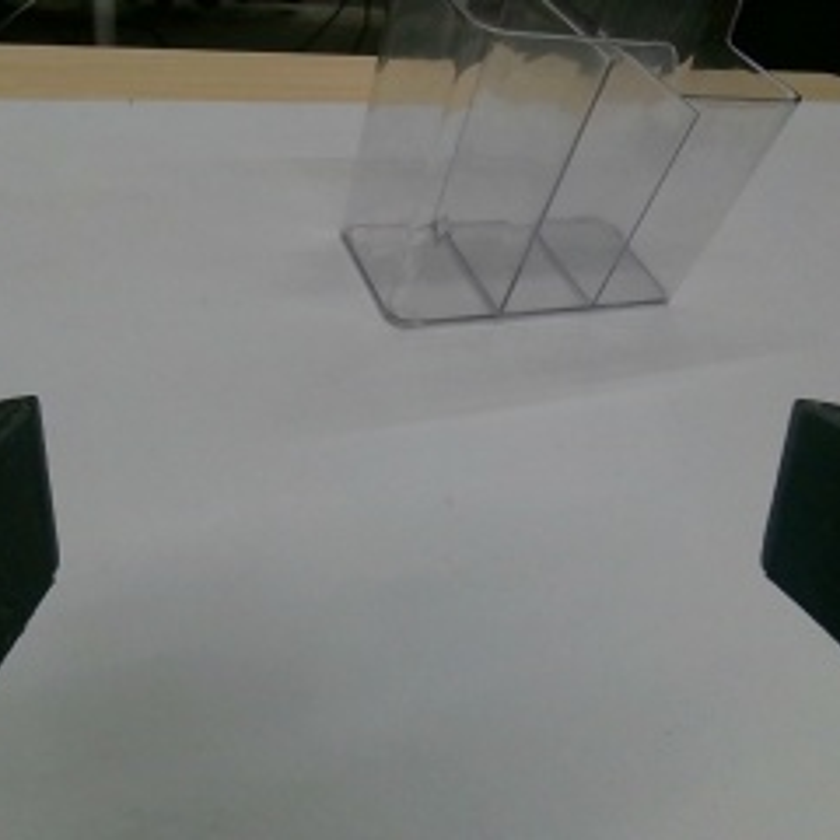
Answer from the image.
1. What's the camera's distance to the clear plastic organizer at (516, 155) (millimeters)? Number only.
237
